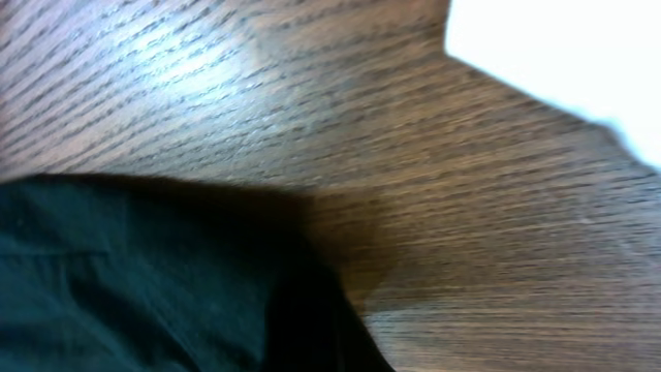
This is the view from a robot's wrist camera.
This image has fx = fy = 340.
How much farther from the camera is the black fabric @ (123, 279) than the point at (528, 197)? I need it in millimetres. Approximately 43 mm
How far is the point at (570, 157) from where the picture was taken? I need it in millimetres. Approximately 60 mm
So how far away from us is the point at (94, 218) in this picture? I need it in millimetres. Approximately 102 mm
